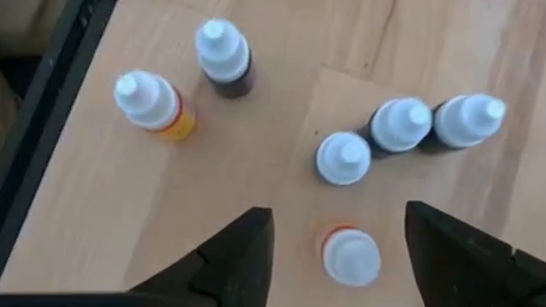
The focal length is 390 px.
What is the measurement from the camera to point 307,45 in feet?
0.535

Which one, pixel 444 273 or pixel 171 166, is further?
pixel 171 166

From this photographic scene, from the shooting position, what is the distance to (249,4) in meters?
0.165

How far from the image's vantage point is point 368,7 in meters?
0.164

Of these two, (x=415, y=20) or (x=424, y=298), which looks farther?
(x=415, y=20)

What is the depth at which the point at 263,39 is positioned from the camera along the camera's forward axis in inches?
6.45

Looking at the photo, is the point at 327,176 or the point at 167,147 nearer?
the point at 327,176

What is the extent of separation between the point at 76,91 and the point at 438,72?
152 mm

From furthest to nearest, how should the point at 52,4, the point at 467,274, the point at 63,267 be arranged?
the point at 52,4, the point at 63,267, the point at 467,274

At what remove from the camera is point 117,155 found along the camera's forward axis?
6.30 inches

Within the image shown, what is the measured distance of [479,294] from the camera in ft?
0.222

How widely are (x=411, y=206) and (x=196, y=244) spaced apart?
0.293ft

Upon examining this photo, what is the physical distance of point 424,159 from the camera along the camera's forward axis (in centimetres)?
15.7

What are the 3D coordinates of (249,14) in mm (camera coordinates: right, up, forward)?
(-10, 59, 165)

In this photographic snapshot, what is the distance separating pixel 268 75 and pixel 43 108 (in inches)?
3.68

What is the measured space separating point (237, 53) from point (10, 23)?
0.423 m

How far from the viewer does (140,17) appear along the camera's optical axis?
0.545 ft

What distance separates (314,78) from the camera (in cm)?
16.1

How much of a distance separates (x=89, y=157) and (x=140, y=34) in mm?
54

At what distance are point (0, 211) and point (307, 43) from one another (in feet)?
0.463

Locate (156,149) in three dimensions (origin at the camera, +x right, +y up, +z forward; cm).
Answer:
(-4.7, 0.1, 16.0)

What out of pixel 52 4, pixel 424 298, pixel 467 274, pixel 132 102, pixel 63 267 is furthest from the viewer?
pixel 52 4

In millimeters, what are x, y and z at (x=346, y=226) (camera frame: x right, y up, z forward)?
(30, -30, 155)
